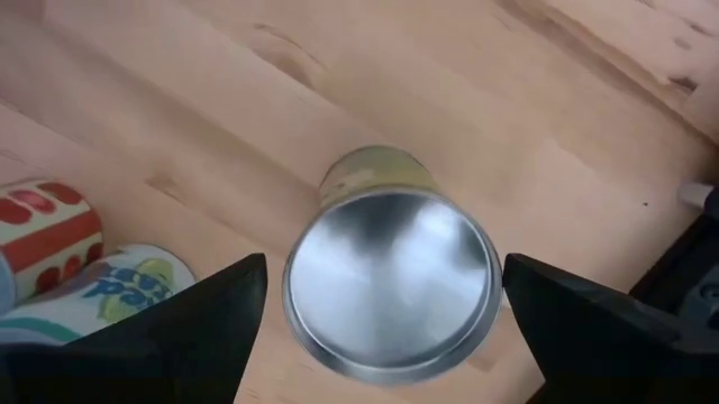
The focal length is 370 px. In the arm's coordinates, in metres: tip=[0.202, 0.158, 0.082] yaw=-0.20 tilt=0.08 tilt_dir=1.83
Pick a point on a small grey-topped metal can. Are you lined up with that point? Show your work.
Small grey-topped metal can: at (351, 303)
Where the gripper would land: (381, 188)
Gap right in the picture ≈ -0.013 m
Gap up in the picture ≈ -0.014 m
Picture right, in the arm's axes = (cos(yaw), sin(yaw)) = (cos(-0.20), sin(-0.20)) = (0.980, -0.199)
Picture up, in the arm's axes = (-sin(yaw), cos(yaw)) = (0.199, 0.980)
Move = gap right * picture right + gap up * picture up = -0.013 * (0.980, -0.199) + (-0.014) * (0.199, 0.980) = (-0.016, -0.011) m
New position = tip + move = (0.202, 0.158) + (-0.016, -0.011) = (0.186, 0.147) m
Length of the move = sqrt((-0.016)^2 + (-0.011)^2) = 0.019 m
Lined up (within 0.02 m)? 0.019 < 0.02, so yes
